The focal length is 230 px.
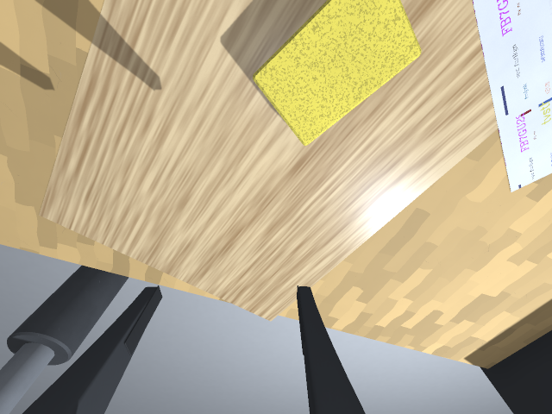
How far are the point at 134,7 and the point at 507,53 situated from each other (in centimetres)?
30.1

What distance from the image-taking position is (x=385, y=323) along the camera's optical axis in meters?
0.37

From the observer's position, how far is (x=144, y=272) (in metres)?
0.31

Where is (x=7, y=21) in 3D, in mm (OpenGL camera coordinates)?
(-207, 143, -175)

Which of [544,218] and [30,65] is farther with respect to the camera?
[544,218]

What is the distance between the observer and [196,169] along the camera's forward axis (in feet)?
0.77

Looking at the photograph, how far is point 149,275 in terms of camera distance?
1.013 feet

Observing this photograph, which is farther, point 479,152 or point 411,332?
point 411,332

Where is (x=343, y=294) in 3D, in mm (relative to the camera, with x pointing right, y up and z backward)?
(99, -128, -333)

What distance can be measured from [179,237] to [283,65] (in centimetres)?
21.7

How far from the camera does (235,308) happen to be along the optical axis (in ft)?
5.52

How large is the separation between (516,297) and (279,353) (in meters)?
2.02

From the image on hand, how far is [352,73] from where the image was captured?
0.544ft

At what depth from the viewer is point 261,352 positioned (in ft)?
6.47

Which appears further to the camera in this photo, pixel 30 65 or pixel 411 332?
pixel 411 332

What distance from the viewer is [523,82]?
0.20 metres

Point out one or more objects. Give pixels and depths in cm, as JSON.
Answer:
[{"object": "sponge", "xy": [336, 62], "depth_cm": 16.2}]

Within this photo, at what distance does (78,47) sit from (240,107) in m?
0.14
